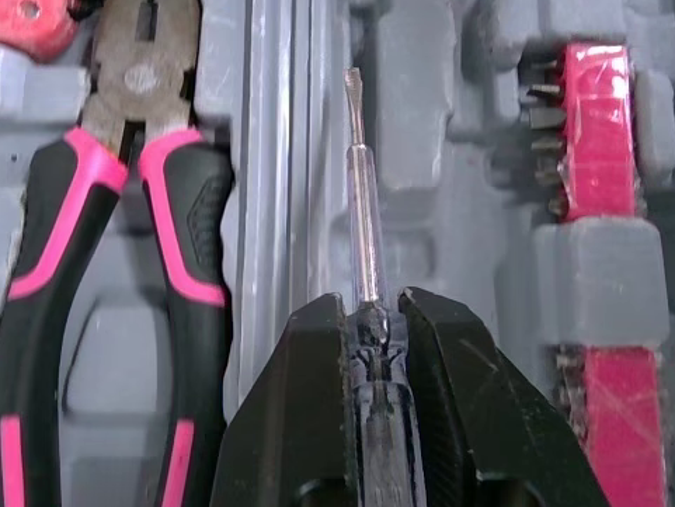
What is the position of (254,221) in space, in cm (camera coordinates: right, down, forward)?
(-1.9, -0.7, 12.5)

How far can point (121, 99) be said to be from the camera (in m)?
0.132

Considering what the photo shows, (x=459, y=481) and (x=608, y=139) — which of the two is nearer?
(x=459, y=481)

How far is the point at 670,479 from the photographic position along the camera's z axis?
13.1 cm

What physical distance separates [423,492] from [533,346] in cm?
6.6

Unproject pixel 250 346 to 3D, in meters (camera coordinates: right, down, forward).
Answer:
(-0.019, 0.020, 0.120)

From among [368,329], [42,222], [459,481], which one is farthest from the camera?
[42,222]

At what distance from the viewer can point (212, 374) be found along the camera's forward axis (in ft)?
0.395

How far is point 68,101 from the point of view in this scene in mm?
135

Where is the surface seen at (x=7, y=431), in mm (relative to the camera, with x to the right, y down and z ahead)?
(-70, 38, 114)

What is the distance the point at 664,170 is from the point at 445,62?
0.061m

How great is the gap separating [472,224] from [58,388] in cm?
10.6

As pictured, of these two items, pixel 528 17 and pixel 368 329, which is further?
pixel 528 17

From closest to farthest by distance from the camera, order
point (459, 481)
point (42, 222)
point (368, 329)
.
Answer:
point (459, 481) → point (368, 329) → point (42, 222)

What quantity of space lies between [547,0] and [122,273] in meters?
0.128

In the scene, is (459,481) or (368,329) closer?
(459,481)

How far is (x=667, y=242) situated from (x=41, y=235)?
15.2cm

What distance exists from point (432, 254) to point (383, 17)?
6.3 centimetres

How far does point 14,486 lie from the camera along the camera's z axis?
11.2 cm

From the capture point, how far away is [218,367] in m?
0.121

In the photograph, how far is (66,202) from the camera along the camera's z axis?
0.403ft

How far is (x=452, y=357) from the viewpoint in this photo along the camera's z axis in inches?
2.91

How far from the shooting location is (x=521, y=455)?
6.1 cm
